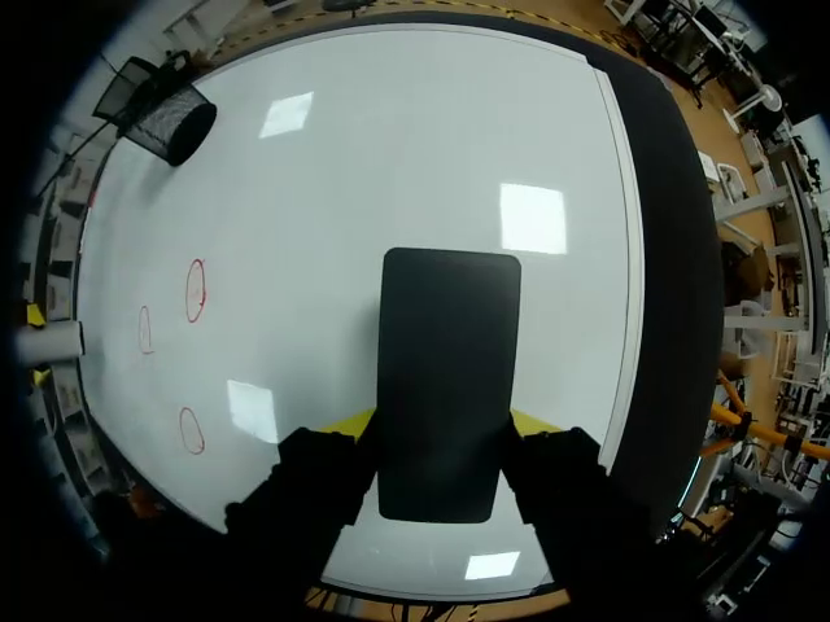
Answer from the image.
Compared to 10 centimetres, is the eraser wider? no
